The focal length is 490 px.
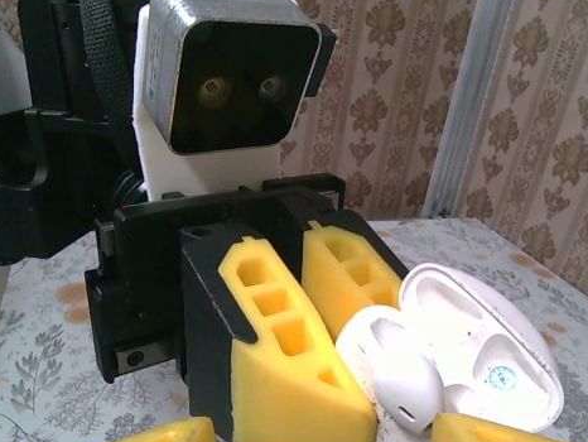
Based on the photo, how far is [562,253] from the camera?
0.695 metres

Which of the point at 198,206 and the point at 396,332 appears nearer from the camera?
the point at 396,332

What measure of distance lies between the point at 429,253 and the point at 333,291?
59.5cm

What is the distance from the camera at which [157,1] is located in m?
0.130

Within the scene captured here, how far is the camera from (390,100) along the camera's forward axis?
0.810m

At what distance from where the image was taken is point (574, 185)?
67.5 centimetres

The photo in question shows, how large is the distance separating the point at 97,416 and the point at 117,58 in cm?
30.1

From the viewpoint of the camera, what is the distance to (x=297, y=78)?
14.9cm

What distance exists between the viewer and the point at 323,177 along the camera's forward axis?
202 millimetres

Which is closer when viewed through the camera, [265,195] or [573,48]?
[265,195]

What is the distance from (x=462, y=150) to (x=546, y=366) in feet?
2.690

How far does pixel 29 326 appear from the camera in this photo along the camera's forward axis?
470 millimetres

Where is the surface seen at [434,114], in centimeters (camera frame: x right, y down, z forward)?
(24.4, -18.4, 85.1)

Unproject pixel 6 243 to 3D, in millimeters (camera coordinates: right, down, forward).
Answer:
(-140, 11, 247)

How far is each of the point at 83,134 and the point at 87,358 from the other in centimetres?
27.6

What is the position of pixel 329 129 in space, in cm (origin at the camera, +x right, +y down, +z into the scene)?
(5.8, -14.5, 79.6)

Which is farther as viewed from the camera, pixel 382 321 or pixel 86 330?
pixel 86 330

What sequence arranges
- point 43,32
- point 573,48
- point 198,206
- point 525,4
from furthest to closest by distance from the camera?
point 525,4 → point 573,48 → point 43,32 → point 198,206

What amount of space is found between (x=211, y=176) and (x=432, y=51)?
0.717 m

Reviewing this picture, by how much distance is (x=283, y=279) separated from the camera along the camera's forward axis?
0.449 ft

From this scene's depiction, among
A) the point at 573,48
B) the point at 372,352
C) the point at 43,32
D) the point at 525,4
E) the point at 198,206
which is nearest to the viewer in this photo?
the point at 372,352

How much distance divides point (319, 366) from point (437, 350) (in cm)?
2.9

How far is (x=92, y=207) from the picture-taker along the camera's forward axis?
0.840ft
